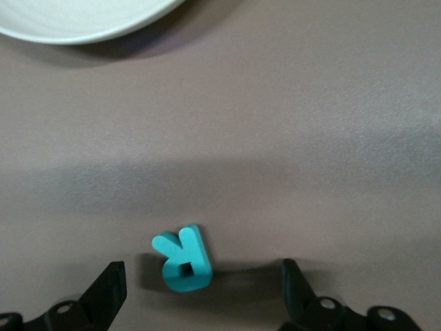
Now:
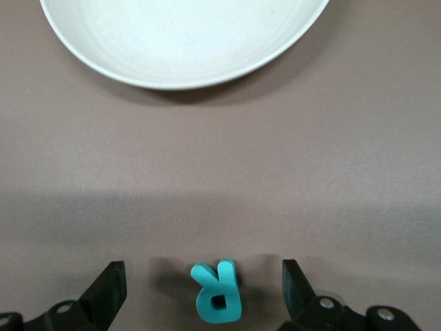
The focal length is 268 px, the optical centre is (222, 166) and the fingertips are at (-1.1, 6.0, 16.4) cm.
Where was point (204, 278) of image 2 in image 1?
[167, 248]
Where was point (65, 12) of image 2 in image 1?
out of view
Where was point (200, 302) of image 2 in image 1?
[166, 272]
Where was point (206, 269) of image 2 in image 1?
[168, 238]
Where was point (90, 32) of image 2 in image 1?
out of view
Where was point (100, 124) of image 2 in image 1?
[35, 97]
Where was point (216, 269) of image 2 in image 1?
[178, 237]
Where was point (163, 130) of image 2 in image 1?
[102, 93]
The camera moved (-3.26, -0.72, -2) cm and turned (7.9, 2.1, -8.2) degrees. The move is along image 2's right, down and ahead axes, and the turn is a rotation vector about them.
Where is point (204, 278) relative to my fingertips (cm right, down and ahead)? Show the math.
In image 1: (167, 248)
Lens distortion: small
Corrected for the turn = (167, 248) rotated by (-7.9, -2.1, 8.2) degrees = (139, 281)
Parallax in x = 139 − 204 = -65 px
Pixels from centre = 139 − 222 = -83 px
Depth = (focal length × move right − pixels from centre × move ahead) ÷ parallax = (268 × (-3.26) − (-83) × (-2)) ÷ (-65) = (-873.68 − 166) ÷ (-65) = -1039.68 ÷ (-65) = 16.0 cm
Right of the camera = (x − centre x) × depth ÷ focal length = (204 − 222) × 16.0 ÷ 268 = -1.1 cm
Down from the camera = (y − centre y) × depth ÷ focal length = (278 − 166) × 16.0 ÷ 268 = 6.7 cm
Offset = (right, down, depth) − fingertips = (-1.1, 6.7, 16.0) − (-1.1, 6.0, 16.4) = (0.0, 0.7, -0.4) cm
Would the fingertips close on that exact spot? yes
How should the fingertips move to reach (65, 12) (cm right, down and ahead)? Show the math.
In image 1: out of view, so can't triangulate
Estimated depth ≈ 17.9 cm
Right of the camera ≈ -10.6 cm
Down from the camera ≈ -10.5 cm
Offset = (right, down, depth) − fingertips = (-10.6, -10.5, 17.9) − (-1.1, 6.0, 16.4) = (-9.5, -16.5, 1.5) cm
Would the fingertips close on that exact spot? no
